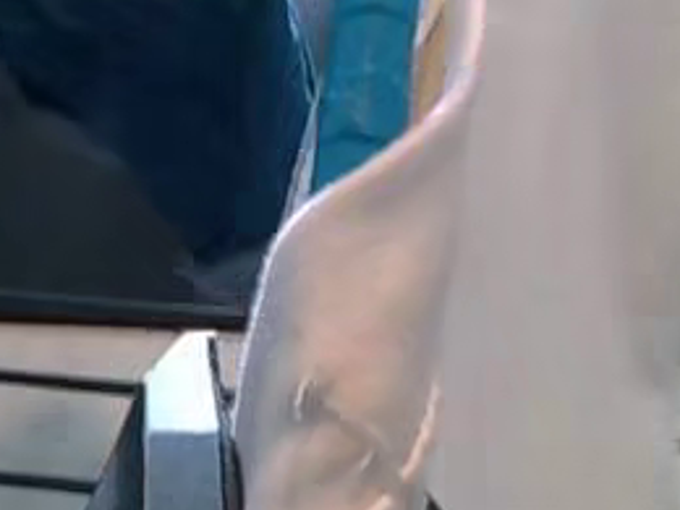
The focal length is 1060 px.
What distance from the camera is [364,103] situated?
0.082 metres

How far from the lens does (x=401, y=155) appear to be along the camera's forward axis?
74 mm

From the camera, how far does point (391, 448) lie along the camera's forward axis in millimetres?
68

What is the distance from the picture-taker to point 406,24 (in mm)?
87

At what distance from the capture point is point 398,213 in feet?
0.238

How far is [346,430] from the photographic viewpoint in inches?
2.64

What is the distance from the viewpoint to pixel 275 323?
0.232 feet

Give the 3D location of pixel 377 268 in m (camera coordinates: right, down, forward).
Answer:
(0.002, 0.001, 0.071)

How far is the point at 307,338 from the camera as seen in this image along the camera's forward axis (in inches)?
2.72

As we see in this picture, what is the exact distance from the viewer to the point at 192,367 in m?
0.088

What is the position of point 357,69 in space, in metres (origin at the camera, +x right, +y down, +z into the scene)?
(0.001, -0.014, 0.084)
